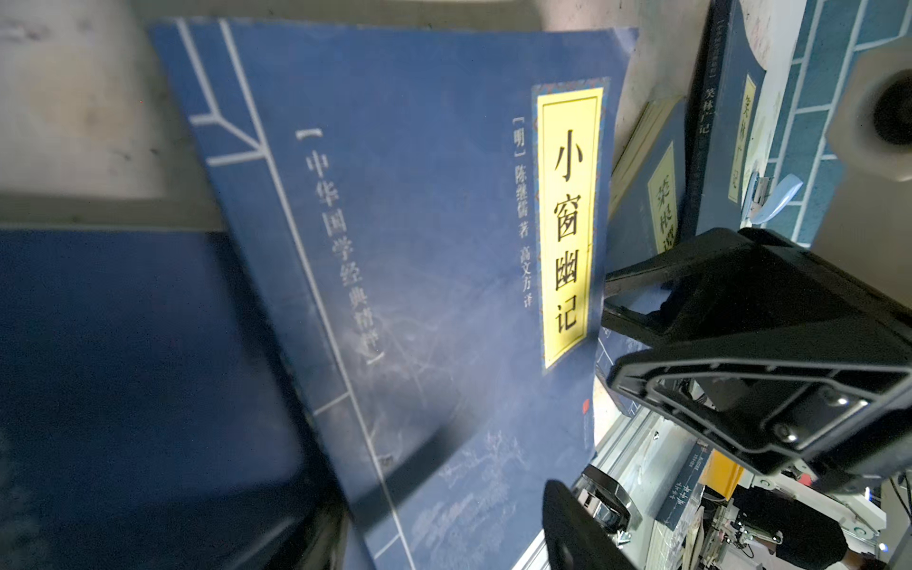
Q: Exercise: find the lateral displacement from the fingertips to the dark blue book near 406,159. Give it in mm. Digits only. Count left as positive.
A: +7
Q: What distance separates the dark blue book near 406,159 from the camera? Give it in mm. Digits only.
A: 72
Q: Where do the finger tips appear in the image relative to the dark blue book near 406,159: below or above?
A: below
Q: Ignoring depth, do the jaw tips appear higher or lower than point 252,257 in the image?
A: lower
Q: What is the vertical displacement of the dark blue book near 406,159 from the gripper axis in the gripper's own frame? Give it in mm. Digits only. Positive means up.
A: +84
